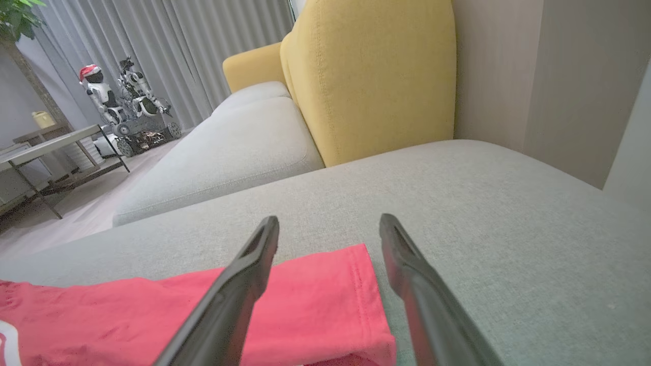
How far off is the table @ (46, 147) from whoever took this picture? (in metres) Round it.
1.54 metres

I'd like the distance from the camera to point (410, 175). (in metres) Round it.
0.36 metres

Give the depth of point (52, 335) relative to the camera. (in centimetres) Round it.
21 centimetres

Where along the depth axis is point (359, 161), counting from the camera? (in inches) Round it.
18 inches

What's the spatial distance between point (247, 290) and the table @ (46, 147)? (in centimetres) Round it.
235 centimetres

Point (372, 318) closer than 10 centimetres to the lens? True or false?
false

